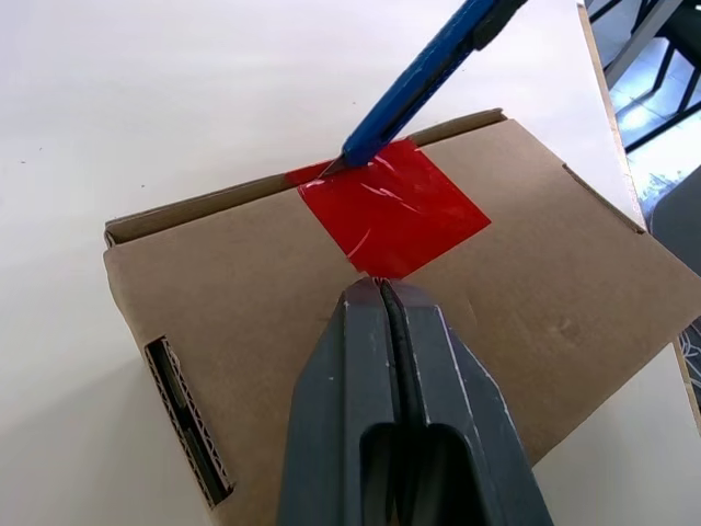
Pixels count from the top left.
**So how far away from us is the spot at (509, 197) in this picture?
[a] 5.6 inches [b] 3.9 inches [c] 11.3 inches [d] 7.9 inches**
a

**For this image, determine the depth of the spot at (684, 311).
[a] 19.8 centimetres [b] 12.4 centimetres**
b

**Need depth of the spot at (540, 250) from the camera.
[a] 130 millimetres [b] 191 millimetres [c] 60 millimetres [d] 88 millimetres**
a

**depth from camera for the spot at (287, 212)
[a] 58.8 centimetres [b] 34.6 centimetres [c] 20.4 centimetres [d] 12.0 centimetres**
d

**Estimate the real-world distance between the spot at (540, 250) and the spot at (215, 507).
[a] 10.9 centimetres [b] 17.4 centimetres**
a

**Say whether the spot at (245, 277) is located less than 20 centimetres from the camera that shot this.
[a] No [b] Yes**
b

